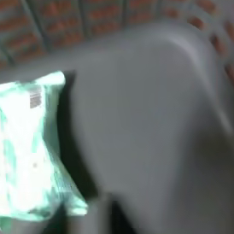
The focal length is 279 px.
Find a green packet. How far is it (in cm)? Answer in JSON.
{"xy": [25, 151], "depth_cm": 22.9}
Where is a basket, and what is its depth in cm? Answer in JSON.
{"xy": [196, 6], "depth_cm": 22.8}
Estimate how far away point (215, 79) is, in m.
0.248
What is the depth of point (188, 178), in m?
0.235
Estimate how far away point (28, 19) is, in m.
0.197
